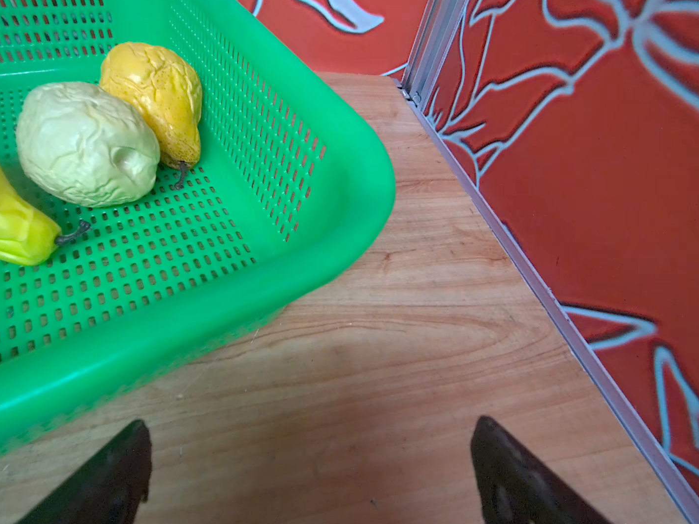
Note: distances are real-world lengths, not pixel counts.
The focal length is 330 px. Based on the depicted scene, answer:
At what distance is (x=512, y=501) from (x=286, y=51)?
20.7 cm

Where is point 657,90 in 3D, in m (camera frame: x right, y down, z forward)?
(0.203, -0.107, 0.242)

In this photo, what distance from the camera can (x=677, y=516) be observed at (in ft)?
0.632

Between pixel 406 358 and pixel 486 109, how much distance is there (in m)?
0.294

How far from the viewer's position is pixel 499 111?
0.360 meters

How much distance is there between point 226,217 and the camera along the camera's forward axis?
22.4 centimetres

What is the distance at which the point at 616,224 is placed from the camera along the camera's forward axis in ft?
0.895

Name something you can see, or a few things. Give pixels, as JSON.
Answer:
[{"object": "green basket", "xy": [309, 245]}]

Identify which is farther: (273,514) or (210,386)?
(210,386)

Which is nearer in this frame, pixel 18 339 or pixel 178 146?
pixel 18 339

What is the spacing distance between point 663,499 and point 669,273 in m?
0.129

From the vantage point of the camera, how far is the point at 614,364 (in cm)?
29.2

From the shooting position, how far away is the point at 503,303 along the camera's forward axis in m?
0.249

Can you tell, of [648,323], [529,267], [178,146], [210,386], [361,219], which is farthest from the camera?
[529,267]

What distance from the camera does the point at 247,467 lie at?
0.490 ft

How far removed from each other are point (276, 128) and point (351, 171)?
0.071 meters

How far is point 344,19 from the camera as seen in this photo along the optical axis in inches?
16.46

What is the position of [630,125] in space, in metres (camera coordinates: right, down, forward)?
(0.198, -0.092, 0.258)
